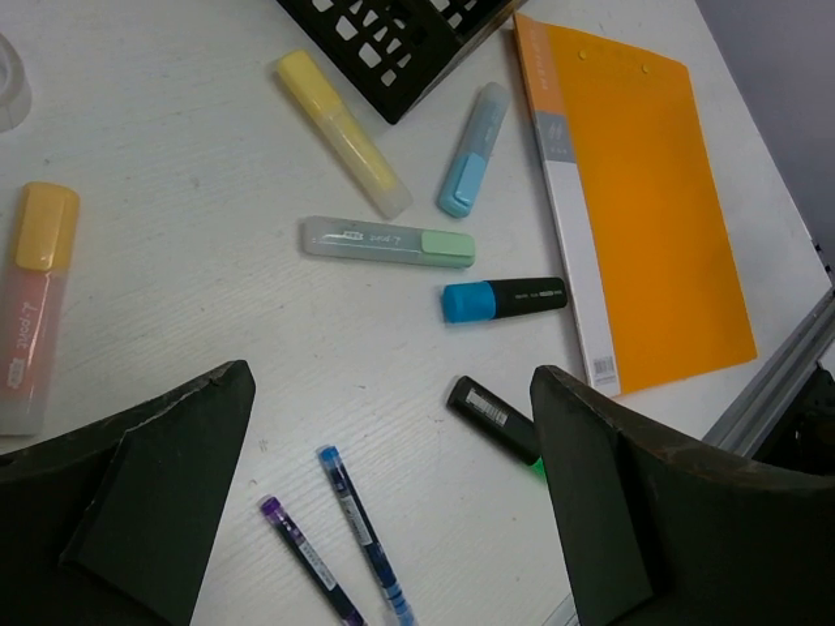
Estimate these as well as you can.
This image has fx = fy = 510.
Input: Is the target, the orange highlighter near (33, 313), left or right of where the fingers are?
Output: left
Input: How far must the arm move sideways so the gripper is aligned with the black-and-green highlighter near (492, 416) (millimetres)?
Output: 60 mm right
